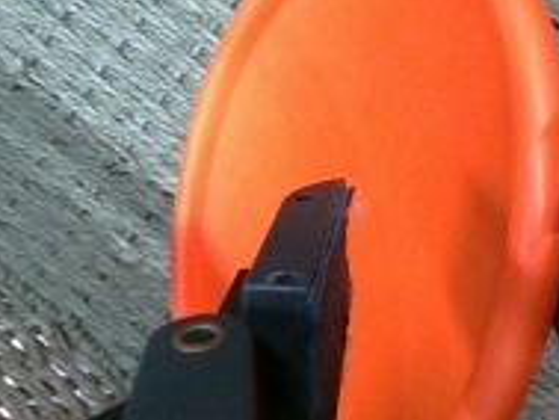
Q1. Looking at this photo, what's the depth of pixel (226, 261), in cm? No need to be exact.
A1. Looks like 19 cm.

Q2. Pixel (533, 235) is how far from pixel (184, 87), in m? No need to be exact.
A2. They're about 0.16 m apart.

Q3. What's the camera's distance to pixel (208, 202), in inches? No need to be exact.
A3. Somewhere near 8 in.

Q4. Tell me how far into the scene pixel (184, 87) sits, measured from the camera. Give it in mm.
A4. Maybe 226 mm.

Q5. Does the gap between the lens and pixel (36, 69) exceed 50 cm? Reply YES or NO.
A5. NO.

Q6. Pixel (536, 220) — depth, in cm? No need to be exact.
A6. It's 8 cm away.

